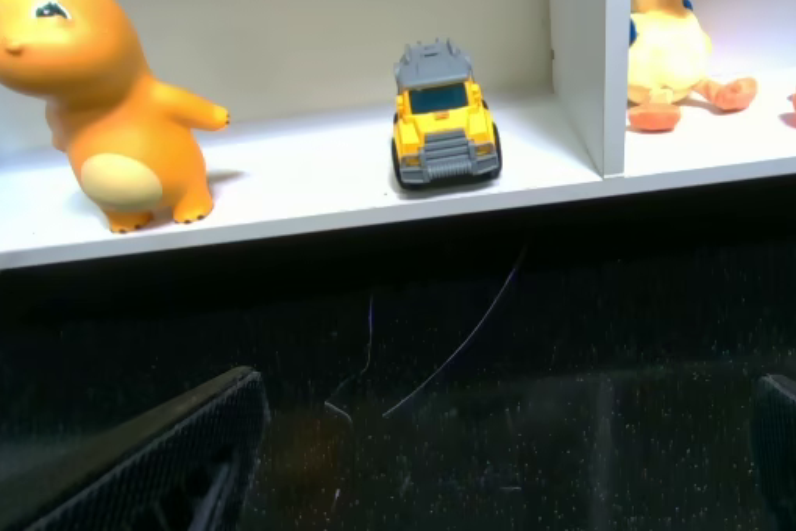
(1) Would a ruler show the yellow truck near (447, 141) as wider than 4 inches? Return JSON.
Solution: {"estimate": false}
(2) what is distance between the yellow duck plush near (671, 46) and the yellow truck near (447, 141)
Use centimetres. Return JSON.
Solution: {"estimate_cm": 16.6}
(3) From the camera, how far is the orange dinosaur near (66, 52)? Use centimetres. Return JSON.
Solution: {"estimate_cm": 24.4}
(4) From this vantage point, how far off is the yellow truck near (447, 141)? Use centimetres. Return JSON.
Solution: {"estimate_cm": 27.8}
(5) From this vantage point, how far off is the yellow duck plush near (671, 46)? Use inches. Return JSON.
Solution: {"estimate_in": 12.8}
